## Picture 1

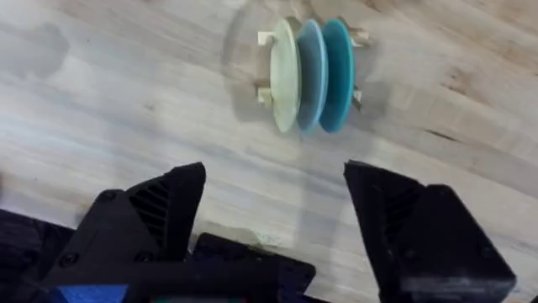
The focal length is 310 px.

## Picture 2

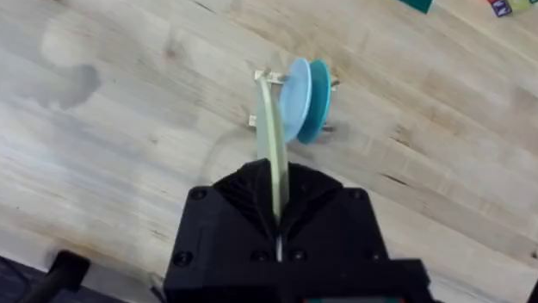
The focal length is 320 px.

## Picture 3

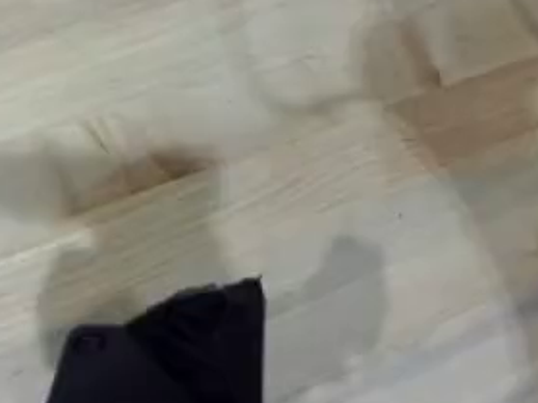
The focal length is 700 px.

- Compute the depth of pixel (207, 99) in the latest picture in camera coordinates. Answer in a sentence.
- Pixel (207, 99) in the latest picture is at a depth of 39.5 centimetres.
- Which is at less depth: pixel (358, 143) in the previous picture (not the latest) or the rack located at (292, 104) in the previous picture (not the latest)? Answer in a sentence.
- Comparing pixel (358, 143) in the previous picture (not the latest) with the rack located at (292, 104) in the previous picture (not the latest), the nearer to the camera is the rack located at (292, 104) in the previous picture (not the latest).
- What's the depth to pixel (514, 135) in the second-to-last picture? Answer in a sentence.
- Pixel (514, 135) in the second-to-last picture sits 54.3 centimetres from the camera.
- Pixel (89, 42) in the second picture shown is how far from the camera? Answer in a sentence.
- The camera is separated from pixel (89, 42) in the second picture shown by 44.6 centimetres.
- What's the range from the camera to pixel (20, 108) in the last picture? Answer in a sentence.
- Pixel (20, 108) in the last picture sits 36.6 centimetres from the camera.
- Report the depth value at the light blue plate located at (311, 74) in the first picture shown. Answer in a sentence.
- Looking through the camera, the light blue plate located at (311, 74) in the first picture shown is about 27.7 centimetres away.
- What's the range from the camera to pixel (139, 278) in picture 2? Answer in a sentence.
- Relative to the camera, pixel (139, 278) in picture 2 sits at a depth of 48.2 centimetres.
